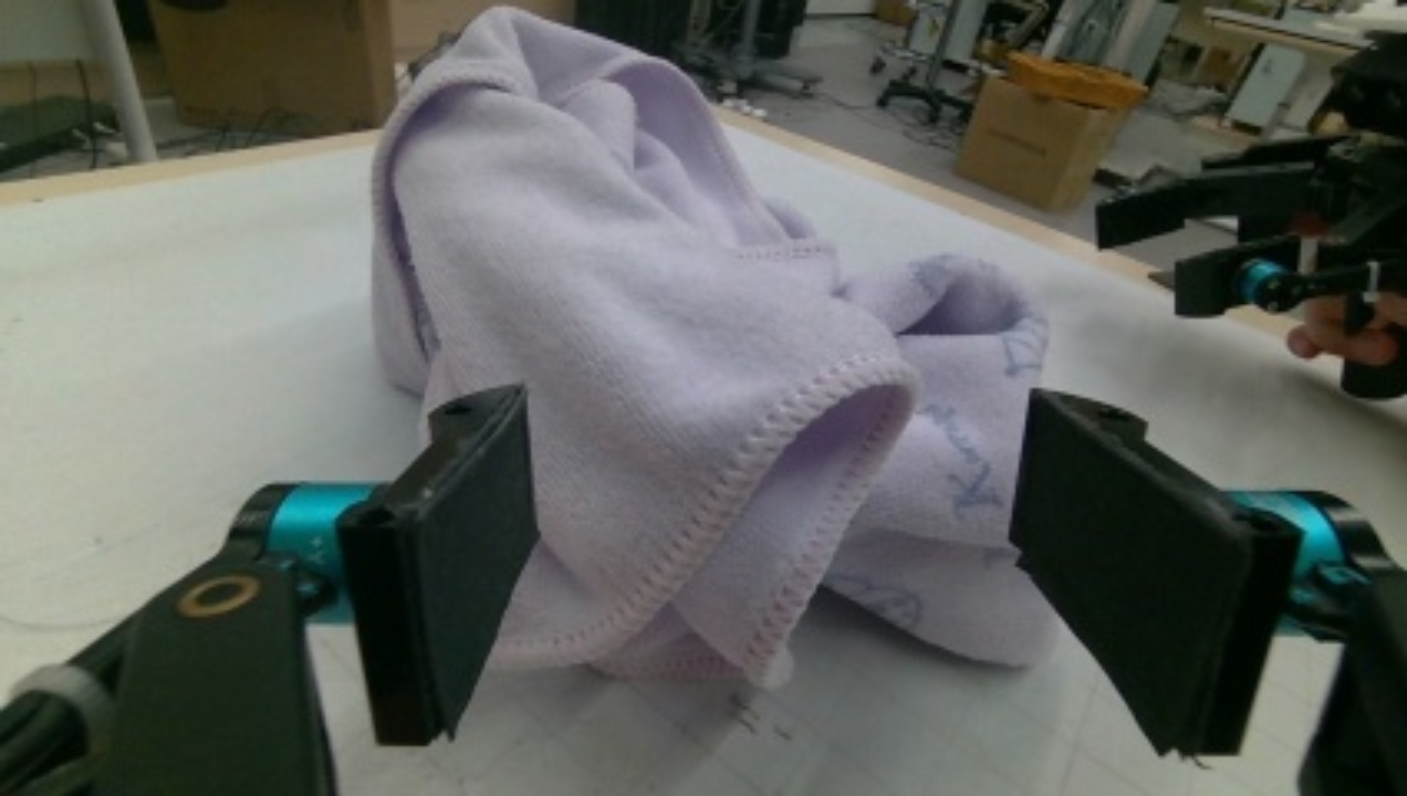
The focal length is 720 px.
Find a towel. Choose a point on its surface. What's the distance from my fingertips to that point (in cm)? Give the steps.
Where the fingertips would meet: at (765, 445), depth ≈ 11.4 cm
Towel: at (731, 449), depth ≈ 10.0 cm
Ahead = object depth − fingertip depth = 10.0 − 11.4 = -1.4 cm
Right of the fingertips ≈ -0.6 cm
Down from the fingertips ≈ 0.0 cm
Total distance = √(ahead² + right² + down²) = √((-1.4)² + (-0.6)² + 0.0²) = 1.5 cm
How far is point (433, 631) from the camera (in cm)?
6.8
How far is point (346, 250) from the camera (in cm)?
29.7
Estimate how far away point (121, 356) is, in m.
0.223
